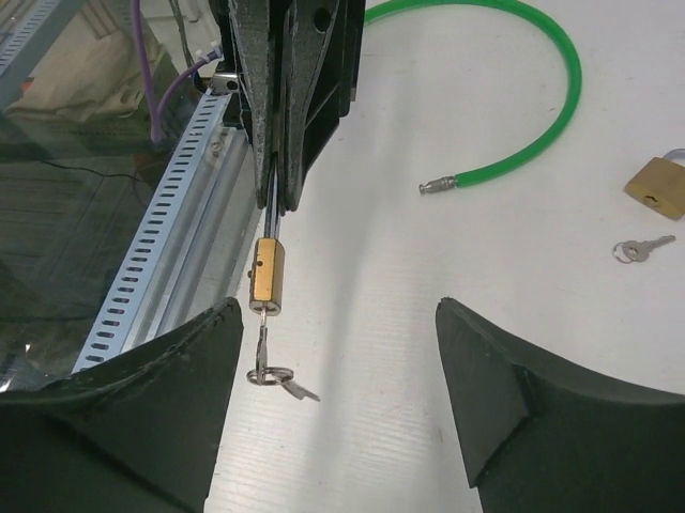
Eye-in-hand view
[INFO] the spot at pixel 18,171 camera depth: 609 mm
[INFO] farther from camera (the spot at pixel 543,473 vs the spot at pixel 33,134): the spot at pixel 33,134
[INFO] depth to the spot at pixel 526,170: 388 mm
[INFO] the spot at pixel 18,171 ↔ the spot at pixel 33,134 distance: 224 mm
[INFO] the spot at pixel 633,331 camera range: 306 mm
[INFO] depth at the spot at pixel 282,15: 175 mm
